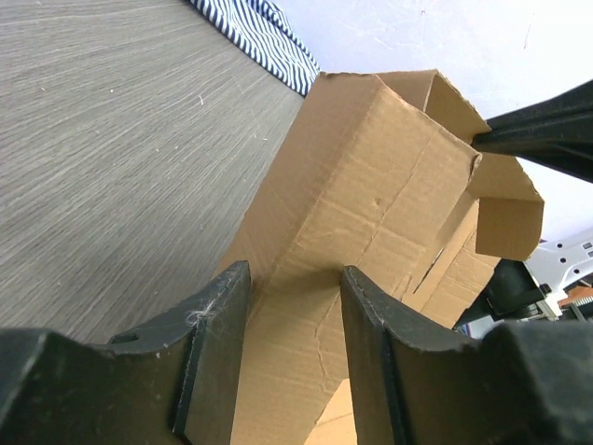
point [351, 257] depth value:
14.7 centimeters.
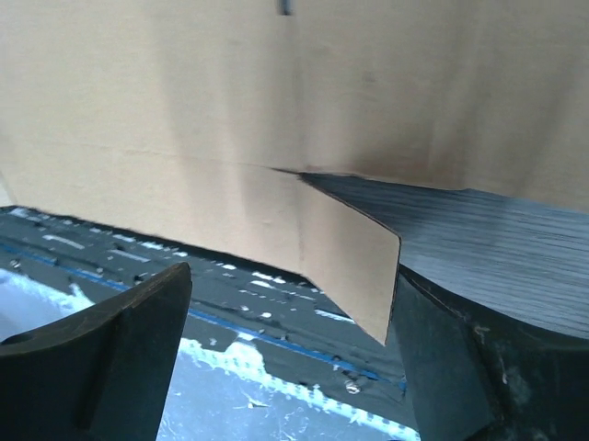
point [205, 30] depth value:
13.9 centimeters.
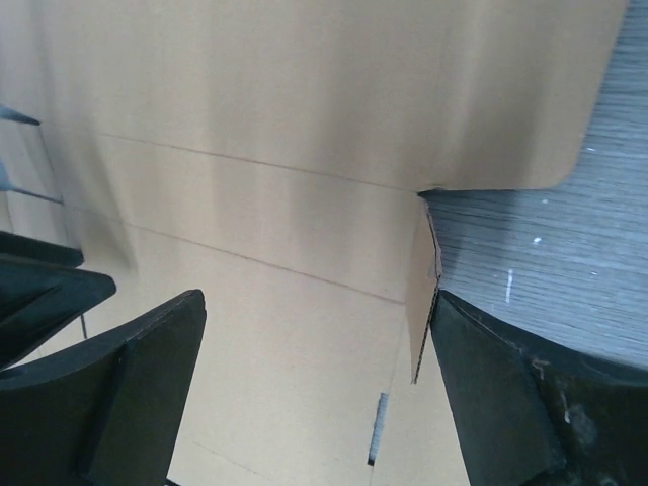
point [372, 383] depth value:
23.1 centimeters.
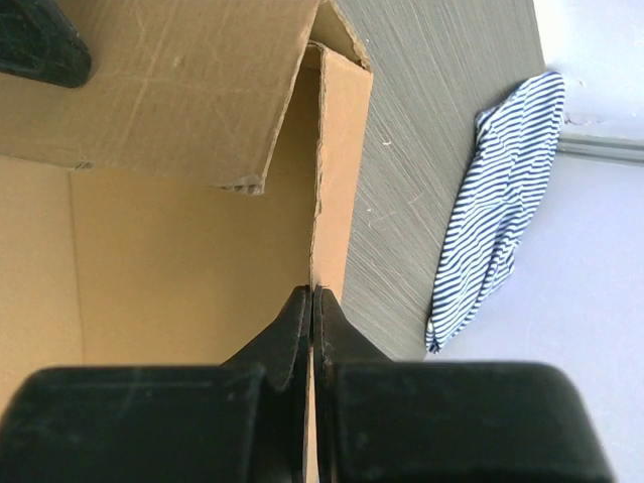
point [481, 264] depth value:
59.1 centimeters.
